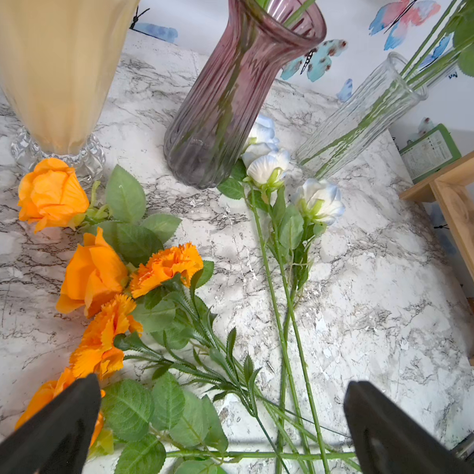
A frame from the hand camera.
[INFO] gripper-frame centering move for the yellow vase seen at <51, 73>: Left: 11.5 centimetres, up: 10.2 centimetres.
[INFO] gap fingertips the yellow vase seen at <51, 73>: 21.3 centimetres.
